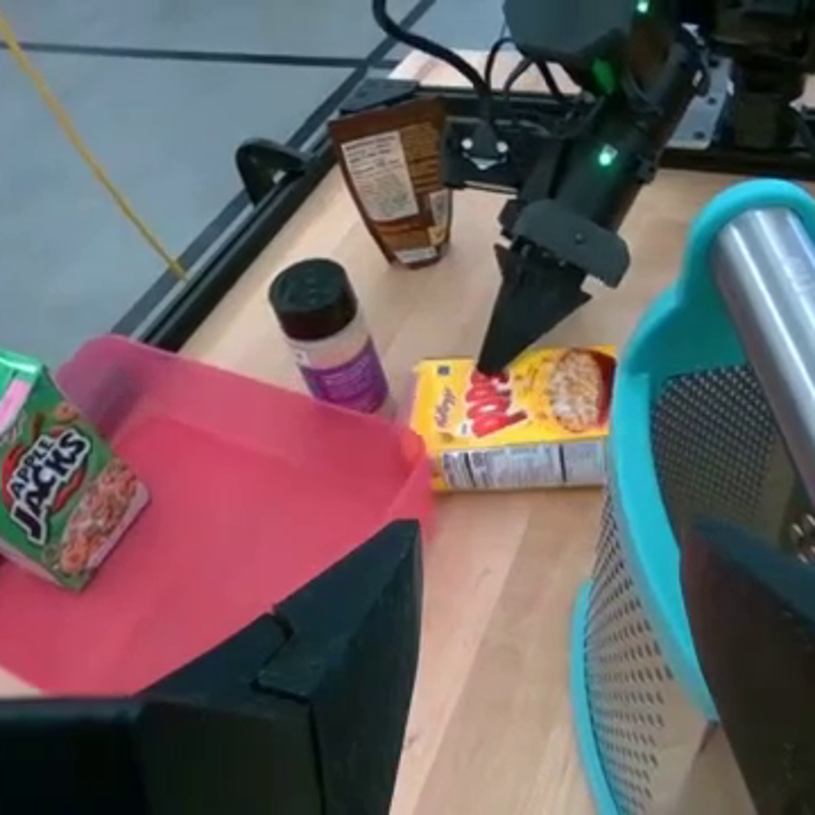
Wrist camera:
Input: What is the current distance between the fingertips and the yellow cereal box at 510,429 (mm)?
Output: 286mm
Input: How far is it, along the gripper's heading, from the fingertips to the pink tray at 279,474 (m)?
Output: 0.316m
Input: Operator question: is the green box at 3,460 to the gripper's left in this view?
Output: yep
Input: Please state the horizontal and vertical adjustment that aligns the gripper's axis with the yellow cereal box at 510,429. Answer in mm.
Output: right 5mm, then down 86mm
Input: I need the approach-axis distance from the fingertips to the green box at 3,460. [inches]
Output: 9.1in
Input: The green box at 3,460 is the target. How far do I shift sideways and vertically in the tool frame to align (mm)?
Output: left 245mm, then down 87mm
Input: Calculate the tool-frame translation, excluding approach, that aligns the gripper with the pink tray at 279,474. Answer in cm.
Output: left 13.5cm, then down 13.3cm
